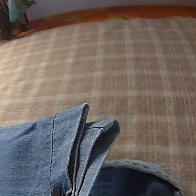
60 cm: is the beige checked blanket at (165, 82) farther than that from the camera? No
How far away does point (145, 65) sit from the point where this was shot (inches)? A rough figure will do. About 11 in
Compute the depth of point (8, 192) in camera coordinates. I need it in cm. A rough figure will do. About 14 cm
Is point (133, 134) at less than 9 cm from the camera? No
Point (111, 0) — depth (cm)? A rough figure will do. About 43 cm
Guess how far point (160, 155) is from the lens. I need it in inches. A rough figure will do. About 8 in
